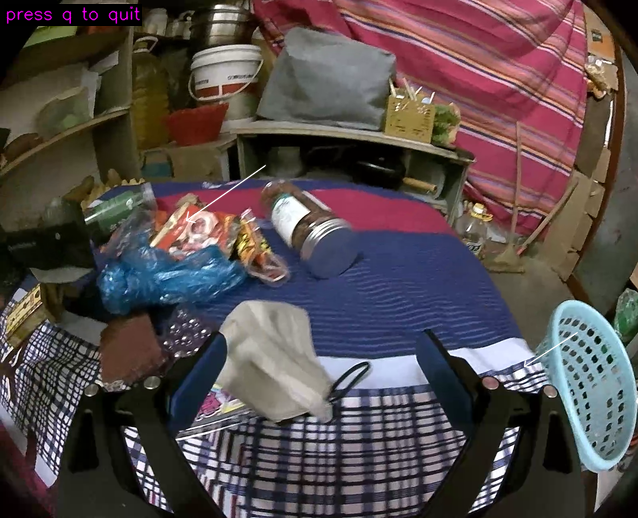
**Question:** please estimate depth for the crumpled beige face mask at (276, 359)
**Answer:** approximately 5.4 in

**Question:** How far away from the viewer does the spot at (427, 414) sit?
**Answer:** approximately 5.1 in

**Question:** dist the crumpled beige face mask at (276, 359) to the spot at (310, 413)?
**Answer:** approximately 1.6 in

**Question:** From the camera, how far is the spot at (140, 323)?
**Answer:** approximately 6.1 in

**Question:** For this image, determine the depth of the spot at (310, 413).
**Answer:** approximately 4.9 in

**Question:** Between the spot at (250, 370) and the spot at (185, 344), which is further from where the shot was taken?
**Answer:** the spot at (185, 344)

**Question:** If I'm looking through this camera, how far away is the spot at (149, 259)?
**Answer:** approximately 7.0 in

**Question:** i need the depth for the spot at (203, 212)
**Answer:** approximately 10.3 in

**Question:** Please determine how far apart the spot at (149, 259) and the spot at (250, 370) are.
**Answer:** approximately 5.3 in

